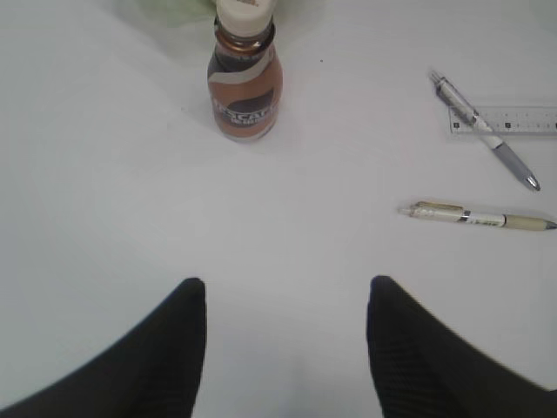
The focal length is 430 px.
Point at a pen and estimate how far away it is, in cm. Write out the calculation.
Position in the image: (446, 91)
Endpoints: (430, 74), (538, 190)
Span in the image = √((538 − 430)² + (190 − 74)²) = 158 px
True span ≈ 14.9 cm
Depth = focal length × true span ÷ span in the image = 430 × 14.9 ÷ 158 = 40.6 cm
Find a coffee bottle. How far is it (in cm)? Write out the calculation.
Position in the image: (244, 74)
Endpoints: (208, 70), (281, 70)
Span in the image = 281 − 208 = 73 px
True span ≈ 5.3 cm
Depth = focal length × true span ÷ span in the image = 430 × 5.3 ÷ 73 = 31.2 cm
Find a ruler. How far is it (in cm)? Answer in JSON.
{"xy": [507, 121], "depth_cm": 41.2}
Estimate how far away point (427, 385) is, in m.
0.077
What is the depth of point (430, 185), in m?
0.398
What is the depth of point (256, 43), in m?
0.256
